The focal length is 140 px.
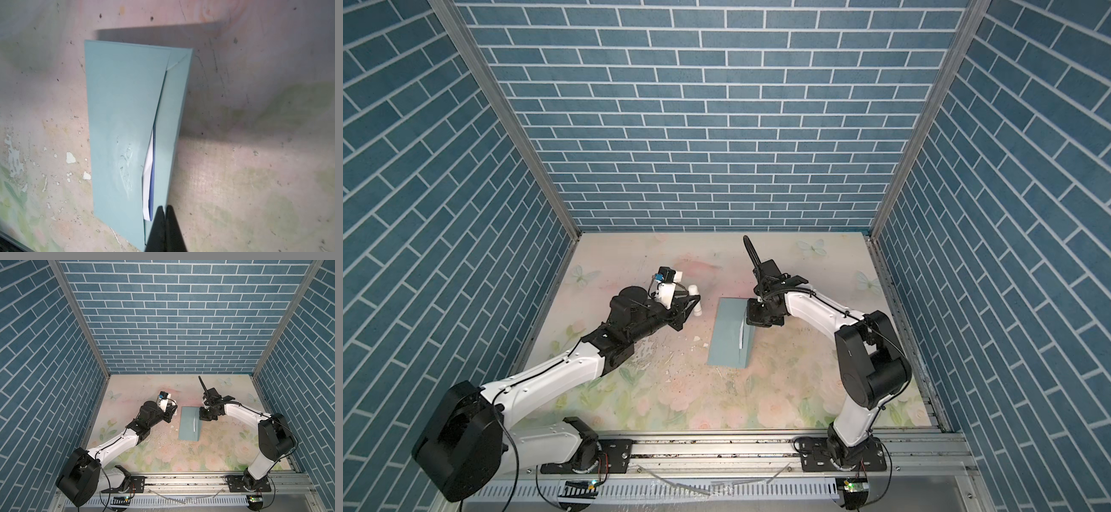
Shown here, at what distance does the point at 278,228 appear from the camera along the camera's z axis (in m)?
0.131

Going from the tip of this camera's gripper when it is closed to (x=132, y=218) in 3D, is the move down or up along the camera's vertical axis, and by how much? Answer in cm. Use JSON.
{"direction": "down", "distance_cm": 3.9}

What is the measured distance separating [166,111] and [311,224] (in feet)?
0.506

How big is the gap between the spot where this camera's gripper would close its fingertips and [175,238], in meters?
0.028

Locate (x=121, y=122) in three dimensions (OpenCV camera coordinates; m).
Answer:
(-0.045, -0.003, 0.135)

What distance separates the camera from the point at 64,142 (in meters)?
0.200

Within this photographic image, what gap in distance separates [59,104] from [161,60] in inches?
6.44

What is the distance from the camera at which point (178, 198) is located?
0.158 meters

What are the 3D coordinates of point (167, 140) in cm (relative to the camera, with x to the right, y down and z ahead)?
(0.0, 1.2, 11.7)

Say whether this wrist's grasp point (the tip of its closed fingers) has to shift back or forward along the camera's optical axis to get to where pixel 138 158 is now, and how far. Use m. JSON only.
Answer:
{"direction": "forward", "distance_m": 0.040}

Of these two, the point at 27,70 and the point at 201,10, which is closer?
the point at 201,10

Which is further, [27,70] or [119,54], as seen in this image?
[27,70]

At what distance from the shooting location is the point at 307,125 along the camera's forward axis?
111mm

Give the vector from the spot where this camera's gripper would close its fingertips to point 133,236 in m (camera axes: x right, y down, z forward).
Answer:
(-0.035, 0.061, 0.061)

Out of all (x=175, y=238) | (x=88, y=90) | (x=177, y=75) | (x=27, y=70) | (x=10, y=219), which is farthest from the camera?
(x=10, y=219)

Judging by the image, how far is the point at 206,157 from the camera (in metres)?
0.139

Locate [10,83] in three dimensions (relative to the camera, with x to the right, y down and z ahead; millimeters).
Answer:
(-243, -61, 213)

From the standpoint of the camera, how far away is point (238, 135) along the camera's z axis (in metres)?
0.127

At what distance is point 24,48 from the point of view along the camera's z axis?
0.190m

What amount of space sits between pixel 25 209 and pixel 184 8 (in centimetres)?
43.1

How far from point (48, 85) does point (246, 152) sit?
9.83 inches

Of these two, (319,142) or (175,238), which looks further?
(319,142)

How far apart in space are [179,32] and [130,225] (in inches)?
7.37

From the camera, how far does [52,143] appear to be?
0.210 metres

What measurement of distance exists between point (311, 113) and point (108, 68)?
16.9 centimetres

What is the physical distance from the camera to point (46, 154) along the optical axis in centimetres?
22.0

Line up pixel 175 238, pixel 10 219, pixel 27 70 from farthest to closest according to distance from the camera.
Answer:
pixel 10 219 → pixel 27 70 → pixel 175 238
